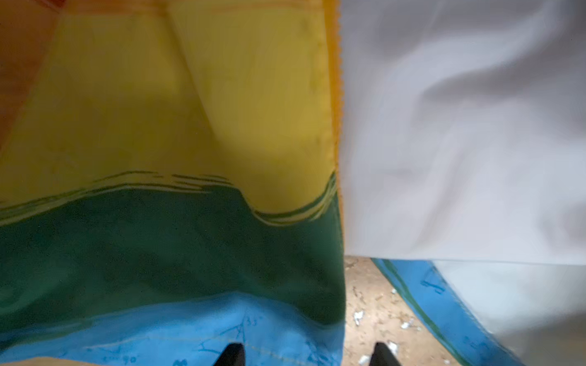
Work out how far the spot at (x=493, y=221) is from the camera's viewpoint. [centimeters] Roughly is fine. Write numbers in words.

Twelve centimetres

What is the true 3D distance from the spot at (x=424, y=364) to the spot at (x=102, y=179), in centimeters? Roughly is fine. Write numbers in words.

Eighteen centimetres

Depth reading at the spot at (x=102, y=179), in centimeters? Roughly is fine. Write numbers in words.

Twelve centimetres

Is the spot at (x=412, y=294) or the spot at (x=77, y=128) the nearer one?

The spot at (x=77, y=128)

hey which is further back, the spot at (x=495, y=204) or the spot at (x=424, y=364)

The spot at (x=424, y=364)

